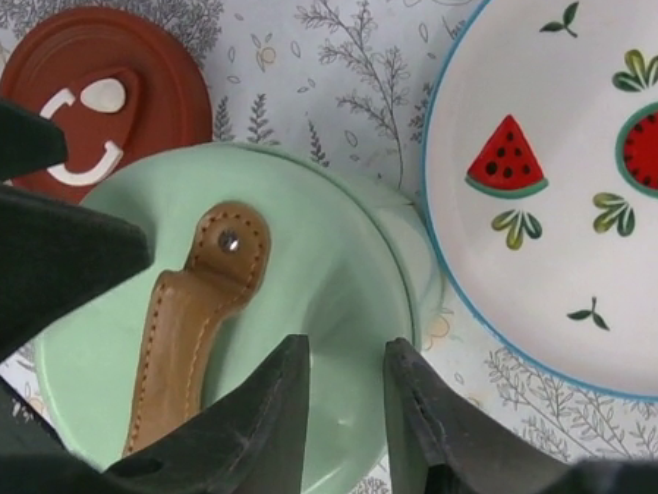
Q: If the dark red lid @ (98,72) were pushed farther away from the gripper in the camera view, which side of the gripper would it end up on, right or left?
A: Left
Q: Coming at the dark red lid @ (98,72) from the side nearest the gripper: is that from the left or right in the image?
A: Right
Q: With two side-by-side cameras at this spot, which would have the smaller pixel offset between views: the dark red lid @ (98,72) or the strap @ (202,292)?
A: The dark red lid
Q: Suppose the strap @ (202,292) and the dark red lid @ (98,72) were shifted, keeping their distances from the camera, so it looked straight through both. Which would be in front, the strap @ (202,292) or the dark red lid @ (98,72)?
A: The strap
